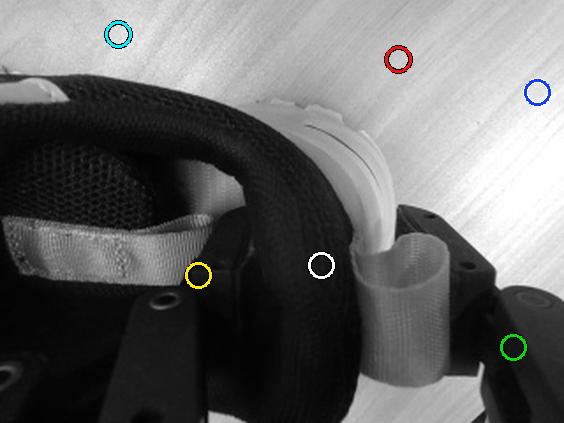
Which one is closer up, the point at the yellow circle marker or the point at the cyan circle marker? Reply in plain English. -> Looks like the point at the yellow circle marker.
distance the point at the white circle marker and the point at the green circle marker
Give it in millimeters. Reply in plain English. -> I get 34 mm.
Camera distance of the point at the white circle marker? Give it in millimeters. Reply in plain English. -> Approximately 62 mm.
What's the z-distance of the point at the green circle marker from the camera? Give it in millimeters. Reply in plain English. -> 60 mm or so.
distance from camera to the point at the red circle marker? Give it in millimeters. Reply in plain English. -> 150 mm from the camera.
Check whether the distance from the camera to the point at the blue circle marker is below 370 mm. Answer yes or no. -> yes
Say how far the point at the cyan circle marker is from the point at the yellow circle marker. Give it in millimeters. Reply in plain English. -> Estimated: 111 mm.
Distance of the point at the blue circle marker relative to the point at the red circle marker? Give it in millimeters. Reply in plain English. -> approx 62 mm
